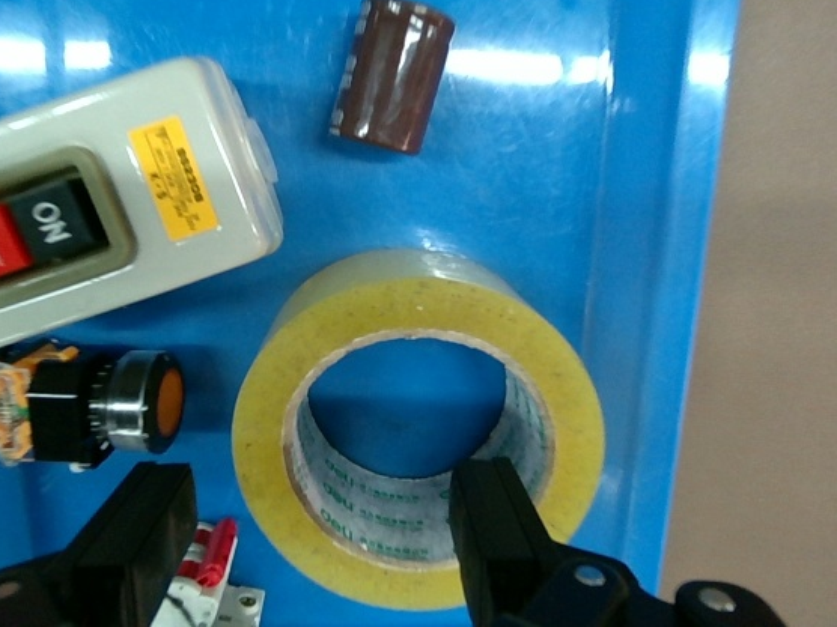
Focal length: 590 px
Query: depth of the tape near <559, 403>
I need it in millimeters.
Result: 172 mm.
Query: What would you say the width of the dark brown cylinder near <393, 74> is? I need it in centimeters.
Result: 2.8 cm.
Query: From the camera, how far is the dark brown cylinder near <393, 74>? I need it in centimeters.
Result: 17.2 cm.
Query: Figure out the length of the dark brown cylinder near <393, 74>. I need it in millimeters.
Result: 42 mm.
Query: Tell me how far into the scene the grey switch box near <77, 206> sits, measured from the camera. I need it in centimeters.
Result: 14.9 cm.
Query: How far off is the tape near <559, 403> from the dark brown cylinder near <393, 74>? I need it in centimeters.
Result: 10.9 cm.
